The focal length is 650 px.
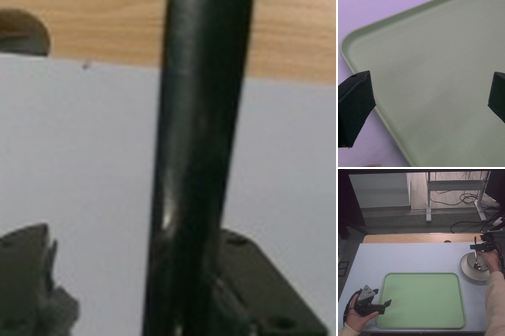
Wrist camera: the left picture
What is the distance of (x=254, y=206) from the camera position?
202mm

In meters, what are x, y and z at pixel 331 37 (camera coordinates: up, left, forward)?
(0.047, -0.059, 0.259)

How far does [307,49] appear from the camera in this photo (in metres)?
0.257

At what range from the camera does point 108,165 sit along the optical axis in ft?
0.706

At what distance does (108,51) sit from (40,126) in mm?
56

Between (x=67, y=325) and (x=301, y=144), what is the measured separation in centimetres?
9.1

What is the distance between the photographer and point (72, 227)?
20.5 cm

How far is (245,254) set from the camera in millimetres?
97

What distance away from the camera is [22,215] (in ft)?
0.684

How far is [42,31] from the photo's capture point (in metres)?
0.277

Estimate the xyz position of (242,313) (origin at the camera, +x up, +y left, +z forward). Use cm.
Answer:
(-1.8, -0.9, 8.0)

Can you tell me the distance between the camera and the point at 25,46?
27.3 centimetres

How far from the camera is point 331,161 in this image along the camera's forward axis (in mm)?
207

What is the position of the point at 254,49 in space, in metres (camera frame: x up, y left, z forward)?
(0.044, -0.031, 0.258)
